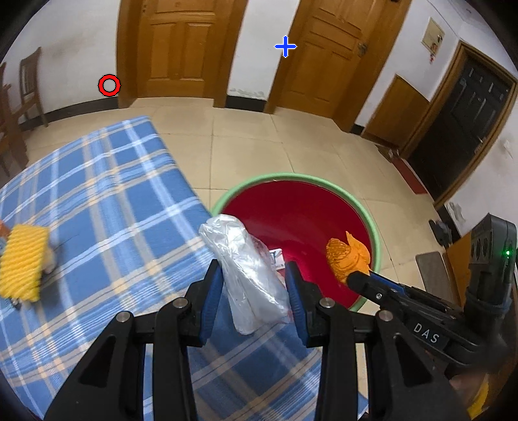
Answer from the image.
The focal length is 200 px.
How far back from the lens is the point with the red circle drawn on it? Approximately 1084 millimetres
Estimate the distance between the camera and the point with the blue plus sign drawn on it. Approximately 1129 millimetres
